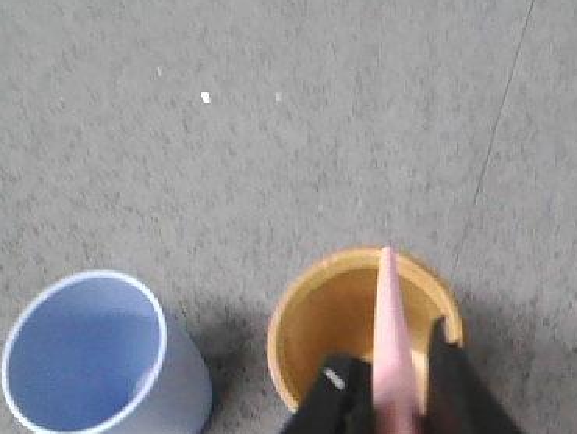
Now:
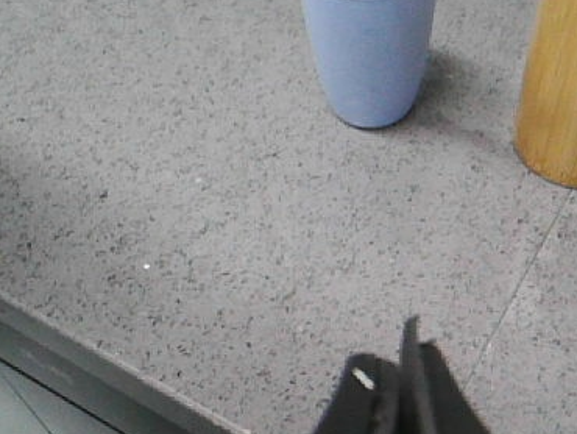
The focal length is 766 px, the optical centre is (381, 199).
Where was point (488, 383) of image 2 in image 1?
out of view
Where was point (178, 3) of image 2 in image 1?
out of view
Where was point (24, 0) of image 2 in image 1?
out of view
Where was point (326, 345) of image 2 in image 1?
out of view
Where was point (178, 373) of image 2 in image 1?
out of view
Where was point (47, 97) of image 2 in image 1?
out of view
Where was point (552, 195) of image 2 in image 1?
out of view
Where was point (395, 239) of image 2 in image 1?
out of view
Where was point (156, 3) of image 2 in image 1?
out of view
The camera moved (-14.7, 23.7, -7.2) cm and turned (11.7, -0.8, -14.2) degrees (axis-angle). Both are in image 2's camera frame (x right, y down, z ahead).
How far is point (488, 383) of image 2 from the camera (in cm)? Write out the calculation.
In image 1: out of view, so can't triangulate
Estimated depth ~ 36.4 cm
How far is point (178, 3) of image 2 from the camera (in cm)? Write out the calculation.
In image 1: out of view, so can't triangulate
Estimated depth ~ 55.9 cm
